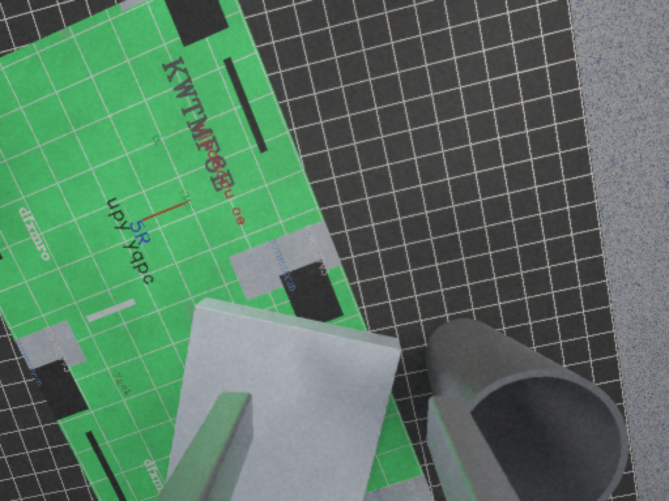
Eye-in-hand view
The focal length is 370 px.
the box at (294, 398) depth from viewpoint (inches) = 9.1
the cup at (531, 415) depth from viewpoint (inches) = 7.9
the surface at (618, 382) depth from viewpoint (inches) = 9.6
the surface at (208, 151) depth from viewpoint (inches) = 9.1
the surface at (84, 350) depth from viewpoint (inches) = 9.9
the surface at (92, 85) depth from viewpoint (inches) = 8.9
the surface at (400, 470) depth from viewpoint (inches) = 10.1
